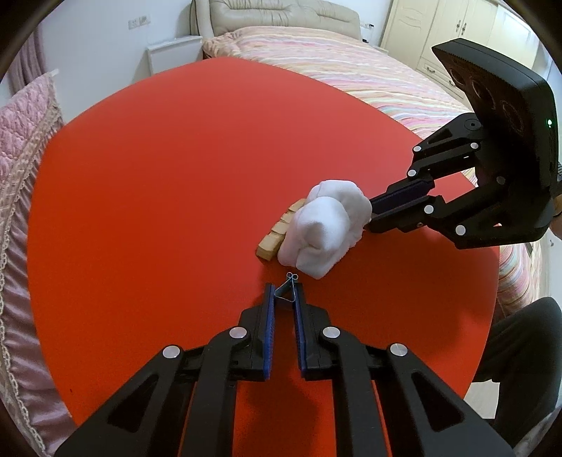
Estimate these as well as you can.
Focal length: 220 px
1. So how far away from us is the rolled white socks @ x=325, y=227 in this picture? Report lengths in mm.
103 mm.
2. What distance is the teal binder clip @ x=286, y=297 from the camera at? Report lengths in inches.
4.7 in.
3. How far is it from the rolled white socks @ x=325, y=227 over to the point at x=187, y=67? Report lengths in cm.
54.1 cm.
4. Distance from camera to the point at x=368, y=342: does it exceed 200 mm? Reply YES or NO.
NO.
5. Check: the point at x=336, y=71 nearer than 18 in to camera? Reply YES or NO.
NO.
